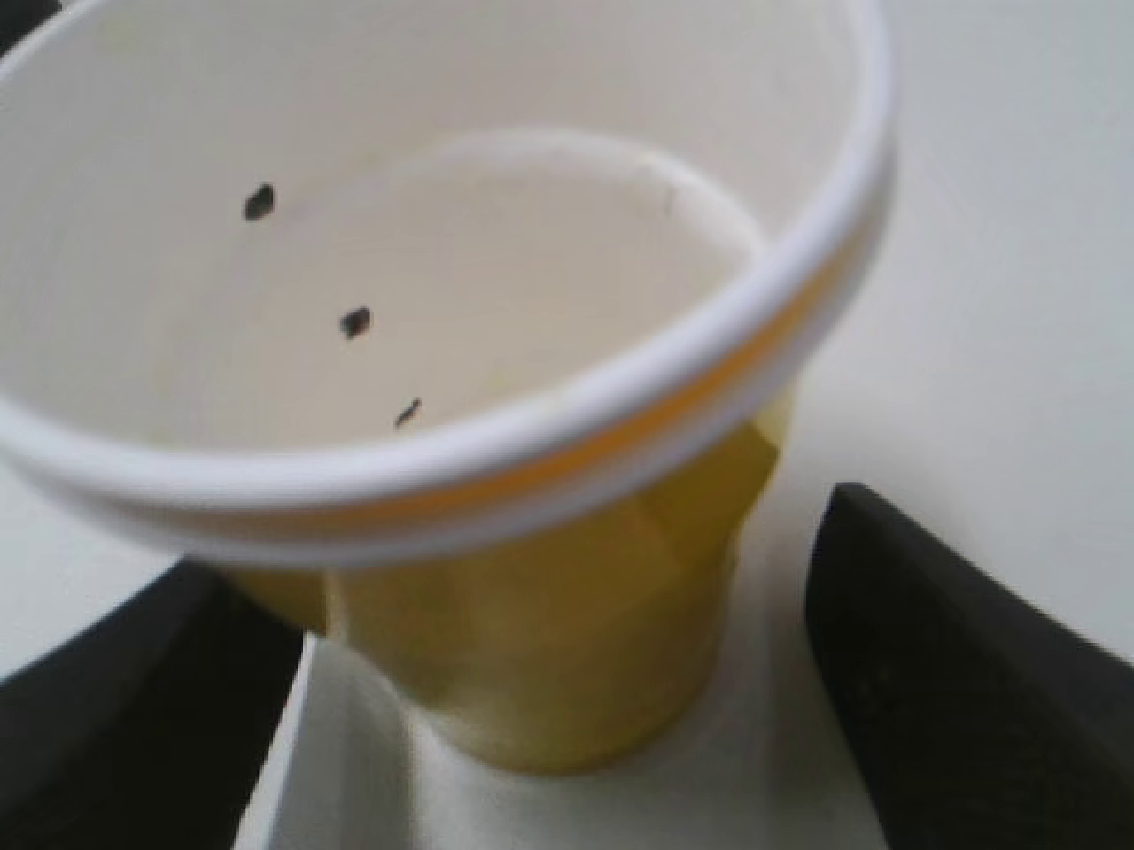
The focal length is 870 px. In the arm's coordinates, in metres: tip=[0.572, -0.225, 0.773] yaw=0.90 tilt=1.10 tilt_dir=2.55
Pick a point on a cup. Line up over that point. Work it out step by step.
Cup: at (266, 296)
Spot straight below the gripper: (563, 577)
Gap right in the picture ≈ -0.024 m
Gap up in the picture ≈ 0.011 m
Picture right, in the arm's axes = (cos(yaw), sin(yaw)) = (cos(0.90), sin(0.90)) = (0.622, 0.783)
Picture up, in the arm's axes = (-sin(yaw), cos(yaw)) = (-0.783, 0.622)
Move = gap right × picture right + gap up × picture up = -0.024 × (0.622, 0.783) + 0.011 × (-0.783, 0.622) = (-0.024, -0.012) m
New position = tip + move = (0.572, -0.225) + (-0.024, -0.012) = (0.548, -0.237) m
Length of the move = √((-0.024)² + (-0.012)²) = 0.027 m
Lined up already (within 0.02 m)? 0.027 ≥ 0.02, so no
